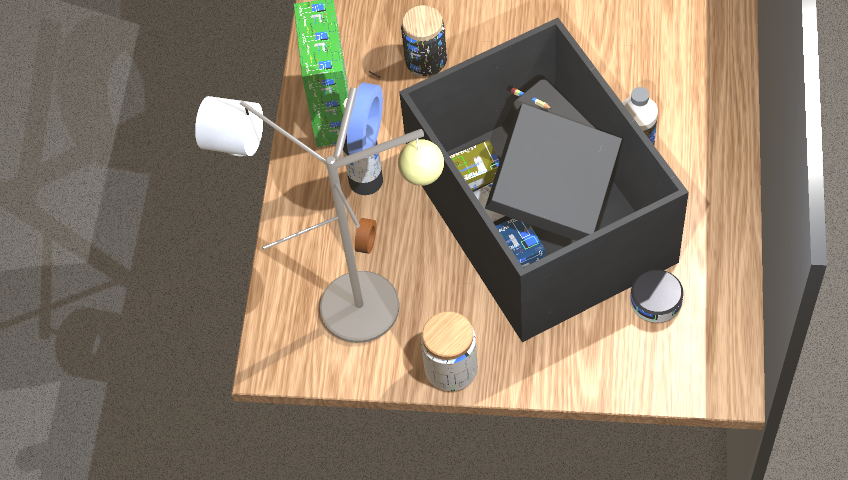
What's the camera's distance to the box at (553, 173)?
Around 2.60 metres.
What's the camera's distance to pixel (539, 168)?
Around 2.60 metres.
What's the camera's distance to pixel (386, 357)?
Around 2.68 metres.
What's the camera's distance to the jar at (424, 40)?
Around 2.88 metres.
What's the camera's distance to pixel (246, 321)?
Around 2.73 metres.
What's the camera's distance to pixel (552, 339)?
Around 2.68 metres.
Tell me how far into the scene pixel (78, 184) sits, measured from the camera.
I'd estimate 3.64 metres.
